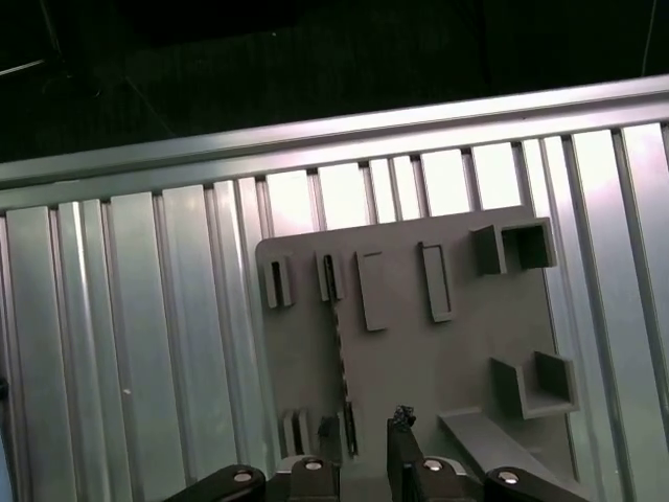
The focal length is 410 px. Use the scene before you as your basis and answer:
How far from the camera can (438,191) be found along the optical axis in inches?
12.42

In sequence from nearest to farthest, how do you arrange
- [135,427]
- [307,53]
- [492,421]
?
[492,421] → [135,427] → [307,53]

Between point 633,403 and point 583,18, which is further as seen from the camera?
point 583,18

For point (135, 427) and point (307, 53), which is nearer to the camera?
point (135, 427)

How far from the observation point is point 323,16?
46.05 inches

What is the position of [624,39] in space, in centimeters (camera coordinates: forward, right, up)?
(119.6, 84.8, 63.2)

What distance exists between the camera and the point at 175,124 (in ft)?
3.720

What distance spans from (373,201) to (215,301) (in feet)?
0.460

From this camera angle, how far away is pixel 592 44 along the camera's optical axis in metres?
1.188

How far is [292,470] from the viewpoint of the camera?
0.111 metres

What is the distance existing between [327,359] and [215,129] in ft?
3.252

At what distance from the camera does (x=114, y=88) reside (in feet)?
3.751

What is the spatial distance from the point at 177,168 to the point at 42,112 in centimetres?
112.8

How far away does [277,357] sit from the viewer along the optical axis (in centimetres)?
30.0

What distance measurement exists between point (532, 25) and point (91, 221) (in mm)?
1323

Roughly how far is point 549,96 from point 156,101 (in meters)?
1.098

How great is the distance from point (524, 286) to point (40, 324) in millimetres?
360

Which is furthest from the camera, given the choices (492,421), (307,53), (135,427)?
(307,53)

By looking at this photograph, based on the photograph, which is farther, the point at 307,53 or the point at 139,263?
the point at 307,53

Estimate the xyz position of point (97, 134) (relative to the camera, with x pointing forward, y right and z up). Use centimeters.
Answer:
(113.5, -65.6, 33.6)

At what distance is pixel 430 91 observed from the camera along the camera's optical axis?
1.145 meters

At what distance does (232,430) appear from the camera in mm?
302

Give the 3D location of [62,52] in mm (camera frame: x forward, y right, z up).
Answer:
(1145, -763, 568)
